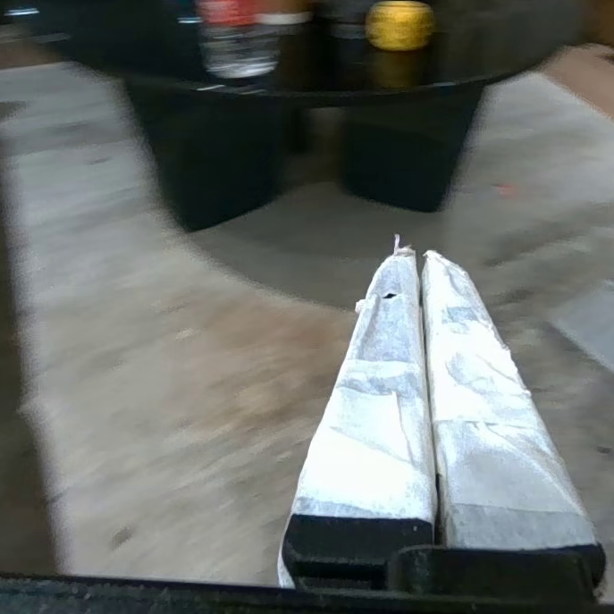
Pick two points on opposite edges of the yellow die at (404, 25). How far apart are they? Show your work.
Physical span: about 9.0 cm
Edges: (366, 25), (433, 25)
Span in the image = 433 - 366 = 67 px
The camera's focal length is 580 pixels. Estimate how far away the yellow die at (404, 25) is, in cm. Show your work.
Depth = focal length * physical span / span in the image = 580 * 9.0 / 67 = 77.9 cm
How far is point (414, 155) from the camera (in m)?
1.138
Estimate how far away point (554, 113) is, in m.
1.595
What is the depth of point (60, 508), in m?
0.753
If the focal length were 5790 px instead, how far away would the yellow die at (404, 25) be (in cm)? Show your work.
Depth = focal length * physical span / span in the image = 5790 * 9.0 / 67 = 777.8 cm
